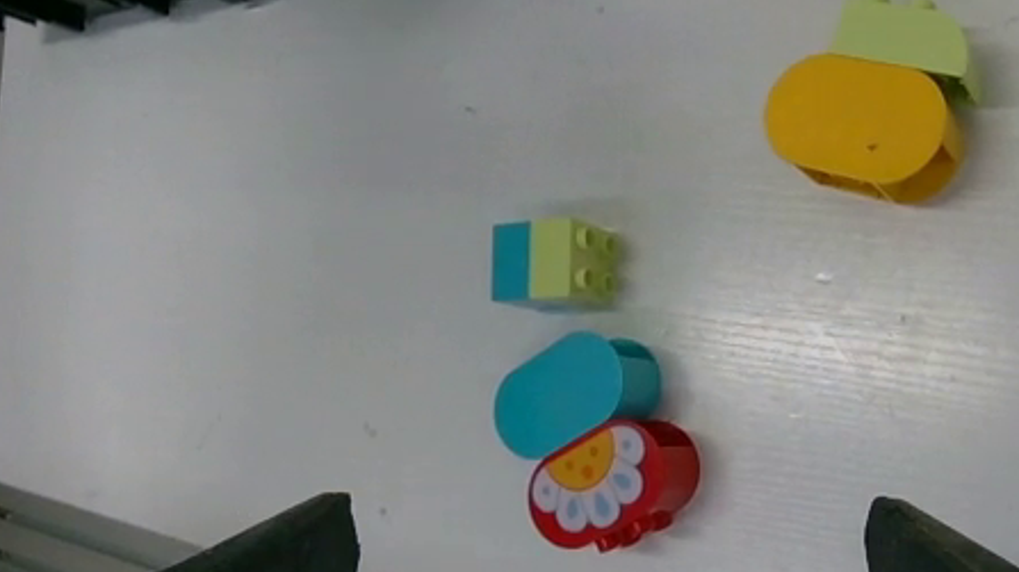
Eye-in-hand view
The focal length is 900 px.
**Question:** Want the yellow rounded brick at (x=862, y=126) farther from the image centre? Push it from which side, right or left?
**Answer:** Left.

**Question:** Measuring how far the teal rounded brick at (x=571, y=393) is from the yellow rounded brick at (x=862, y=126), with the tape's end hooked on the teal rounded brick at (x=571, y=393), which way does the tape run across the photo: left or right?
**Answer:** Right.

**Question:** If paint floods the photo upward from the bottom, does the teal-and-lime brick at (x=555, y=260) stay clear of it longer than the yellow rounded brick at (x=862, y=126)?
**Answer:** No.

